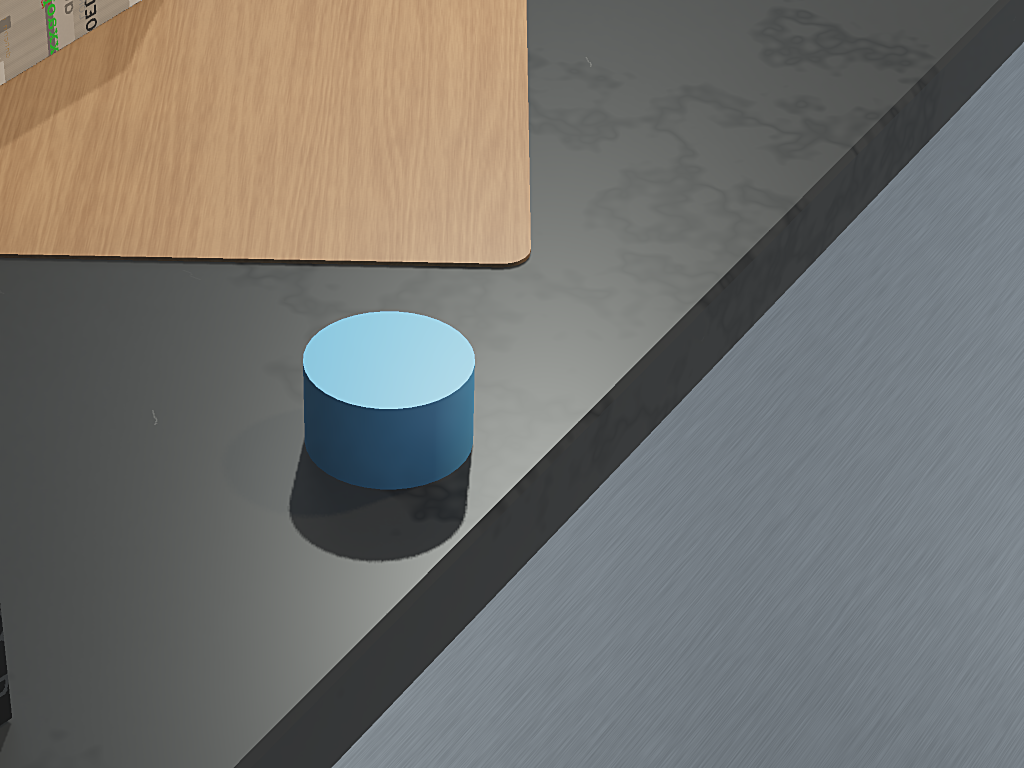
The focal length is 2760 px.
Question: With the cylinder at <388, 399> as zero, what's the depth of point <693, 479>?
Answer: 48.6 inches

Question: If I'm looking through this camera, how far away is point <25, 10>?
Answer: 33.2 inches

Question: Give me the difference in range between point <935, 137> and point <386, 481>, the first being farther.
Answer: 63.9 inches

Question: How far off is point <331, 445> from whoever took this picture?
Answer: 26.9 inches

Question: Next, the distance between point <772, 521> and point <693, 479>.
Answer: 2.7 inches

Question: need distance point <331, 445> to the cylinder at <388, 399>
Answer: 0.8 inches

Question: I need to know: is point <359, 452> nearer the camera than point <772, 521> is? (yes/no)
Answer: yes

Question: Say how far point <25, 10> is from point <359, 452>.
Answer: 9.3 inches

